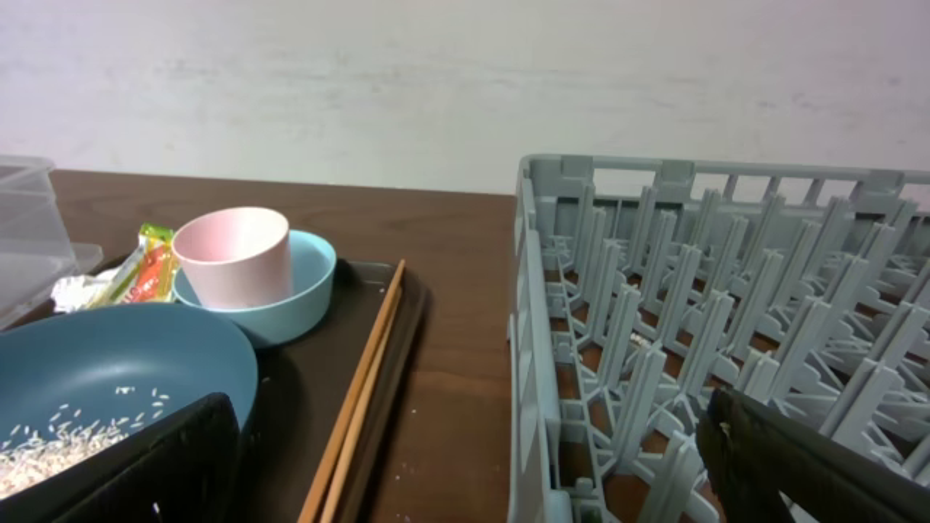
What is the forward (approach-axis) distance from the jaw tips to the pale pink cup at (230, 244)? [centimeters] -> 24.7 cm
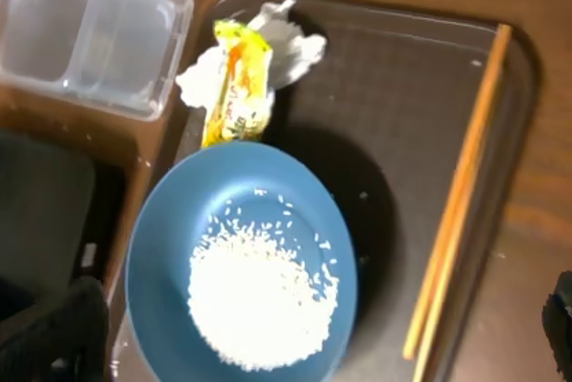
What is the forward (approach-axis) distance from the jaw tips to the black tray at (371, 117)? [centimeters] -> 26.2 cm
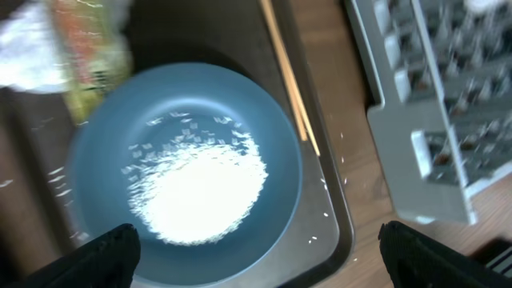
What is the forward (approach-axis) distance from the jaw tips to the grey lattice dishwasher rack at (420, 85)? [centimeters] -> 20.7 cm
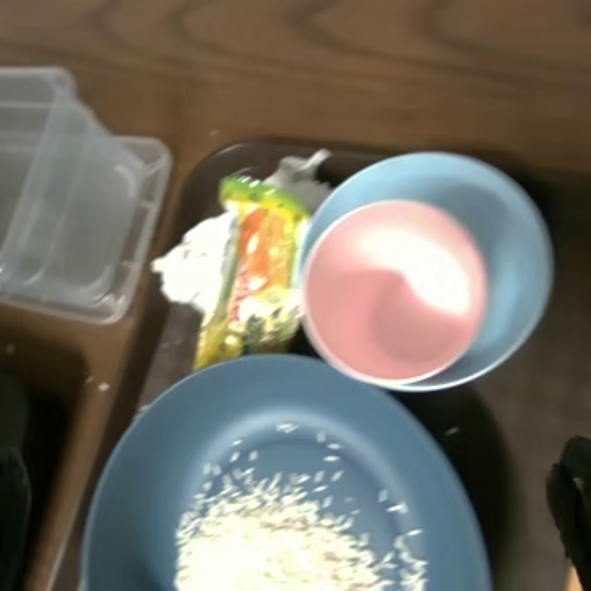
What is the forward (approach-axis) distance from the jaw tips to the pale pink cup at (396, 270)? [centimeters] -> 14.2 cm
